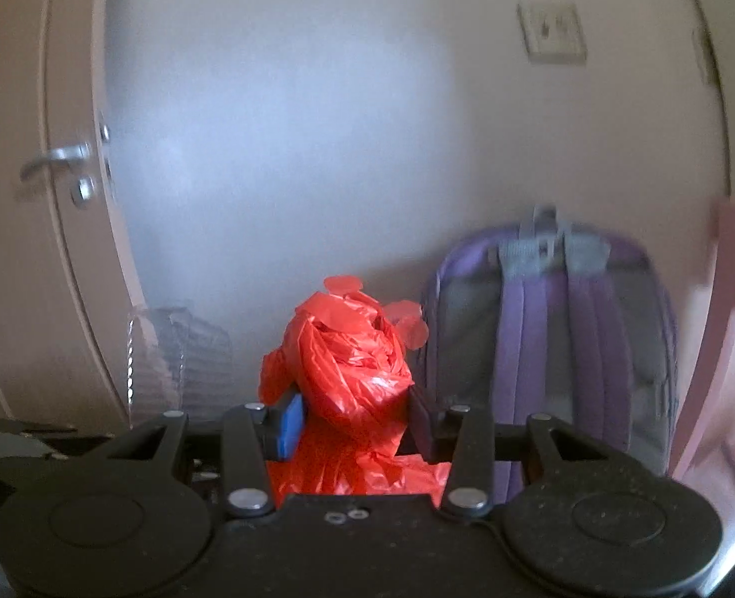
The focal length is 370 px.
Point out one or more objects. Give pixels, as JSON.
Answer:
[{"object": "door", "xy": [28, 244]}]

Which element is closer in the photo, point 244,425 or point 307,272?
point 244,425

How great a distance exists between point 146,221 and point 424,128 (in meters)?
0.492

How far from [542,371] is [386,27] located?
0.456 metres

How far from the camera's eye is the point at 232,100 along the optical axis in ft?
1.532

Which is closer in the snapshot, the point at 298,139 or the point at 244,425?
the point at 244,425

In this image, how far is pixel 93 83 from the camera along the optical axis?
39.4 cm

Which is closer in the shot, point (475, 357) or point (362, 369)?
point (362, 369)

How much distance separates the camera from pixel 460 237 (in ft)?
1.538

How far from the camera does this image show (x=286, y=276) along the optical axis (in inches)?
21.60

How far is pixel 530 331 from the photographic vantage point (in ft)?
1.176

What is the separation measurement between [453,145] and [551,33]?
0.696 feet

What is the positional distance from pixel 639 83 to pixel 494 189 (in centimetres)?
26.9

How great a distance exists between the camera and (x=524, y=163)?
1.359ft

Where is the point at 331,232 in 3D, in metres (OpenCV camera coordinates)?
(-0.050, -0.093, 0.509)

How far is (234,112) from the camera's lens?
474mm

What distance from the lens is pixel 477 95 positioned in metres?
0.398

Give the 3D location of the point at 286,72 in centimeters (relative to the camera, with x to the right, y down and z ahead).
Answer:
(-11.1, -31.4, 43.8)
